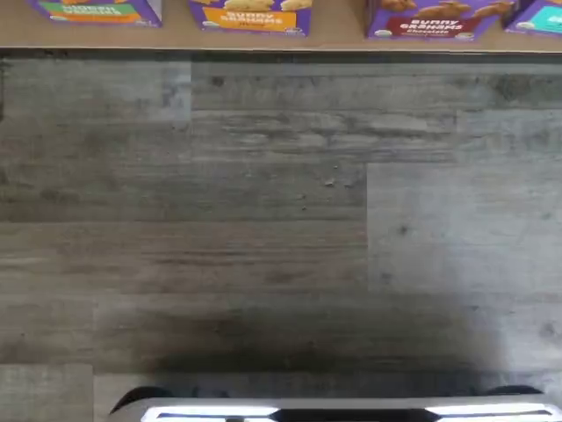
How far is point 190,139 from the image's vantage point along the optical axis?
2.456ft

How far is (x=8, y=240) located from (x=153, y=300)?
21.9 centimetres

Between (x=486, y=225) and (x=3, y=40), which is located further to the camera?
(x=486, y=225)

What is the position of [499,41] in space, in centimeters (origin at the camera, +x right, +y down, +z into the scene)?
(27.0, -22.8, 68.3)

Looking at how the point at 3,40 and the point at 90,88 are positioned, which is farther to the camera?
the point at 90,88

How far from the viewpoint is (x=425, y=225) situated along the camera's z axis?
752 mm

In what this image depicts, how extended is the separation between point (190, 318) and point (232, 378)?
4.07 inches

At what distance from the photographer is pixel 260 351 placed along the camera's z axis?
2.467ft

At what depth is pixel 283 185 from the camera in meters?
0.749

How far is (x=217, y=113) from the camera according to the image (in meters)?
0.748

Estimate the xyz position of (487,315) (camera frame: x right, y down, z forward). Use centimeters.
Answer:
(28.2, 13.3, 75.3)

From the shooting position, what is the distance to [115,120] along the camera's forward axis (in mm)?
748

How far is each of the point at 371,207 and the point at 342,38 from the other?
23.0 cm

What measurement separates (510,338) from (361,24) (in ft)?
1.565

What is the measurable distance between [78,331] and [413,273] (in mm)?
479

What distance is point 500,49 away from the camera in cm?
68.5

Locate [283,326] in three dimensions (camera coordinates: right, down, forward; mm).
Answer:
(-8, 150, 752)

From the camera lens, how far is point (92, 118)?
29.43 inches

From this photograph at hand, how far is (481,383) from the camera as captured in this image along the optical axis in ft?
2.476

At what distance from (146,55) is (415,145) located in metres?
0.400
